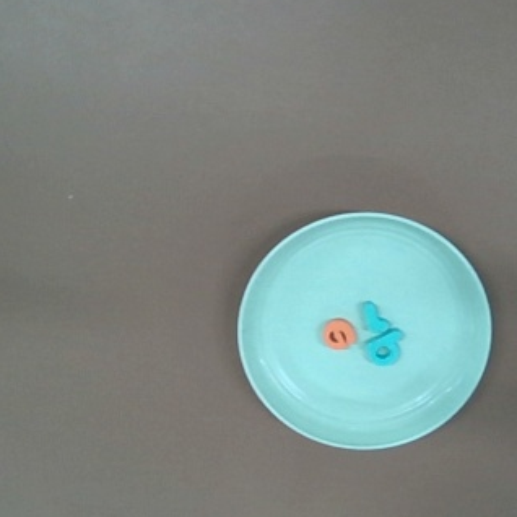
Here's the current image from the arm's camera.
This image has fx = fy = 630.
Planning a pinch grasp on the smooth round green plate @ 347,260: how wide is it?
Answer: Approx. 19.8 cm
